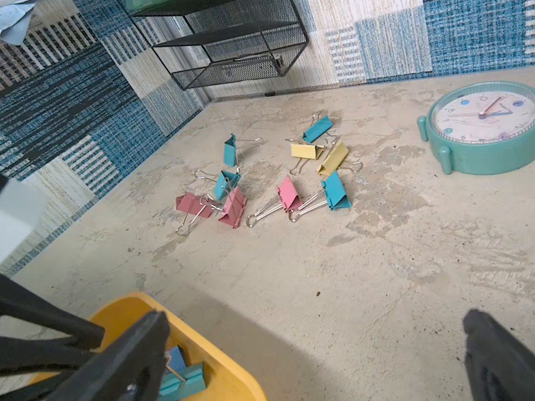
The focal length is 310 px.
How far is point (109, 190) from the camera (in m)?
0.737
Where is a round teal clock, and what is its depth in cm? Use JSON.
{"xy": [483, 126], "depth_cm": 35.6}
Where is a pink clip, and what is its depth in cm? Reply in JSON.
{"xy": [234, 204], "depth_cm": 44.4}
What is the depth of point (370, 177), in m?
0.412
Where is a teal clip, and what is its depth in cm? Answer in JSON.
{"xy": [325, 122], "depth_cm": 53.6}
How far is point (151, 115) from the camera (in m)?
0.815
